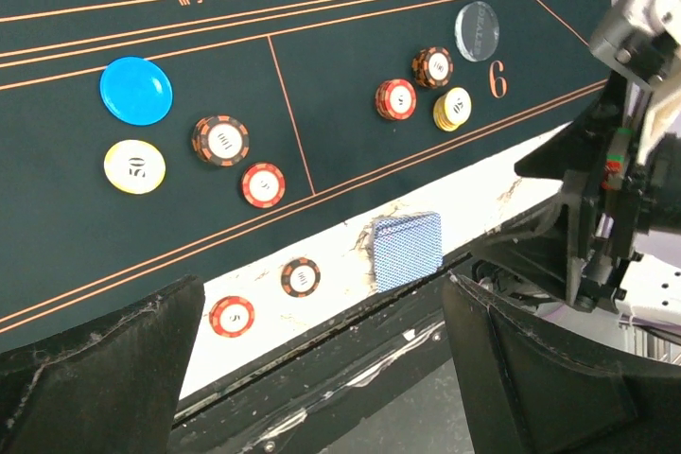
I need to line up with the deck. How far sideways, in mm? 77 mm to the right
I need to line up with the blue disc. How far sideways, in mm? 150 mm to the left
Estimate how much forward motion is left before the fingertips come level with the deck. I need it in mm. 195 mm
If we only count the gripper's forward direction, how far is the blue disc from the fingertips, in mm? 202 mm
